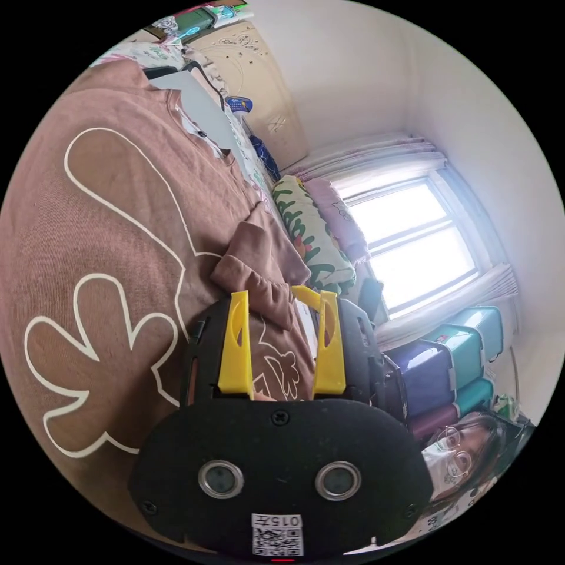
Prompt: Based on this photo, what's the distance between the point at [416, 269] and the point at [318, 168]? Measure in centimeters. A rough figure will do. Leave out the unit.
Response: 181

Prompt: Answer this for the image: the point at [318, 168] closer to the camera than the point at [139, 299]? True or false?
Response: False

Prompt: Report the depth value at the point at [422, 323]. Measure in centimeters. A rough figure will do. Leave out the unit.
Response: 121

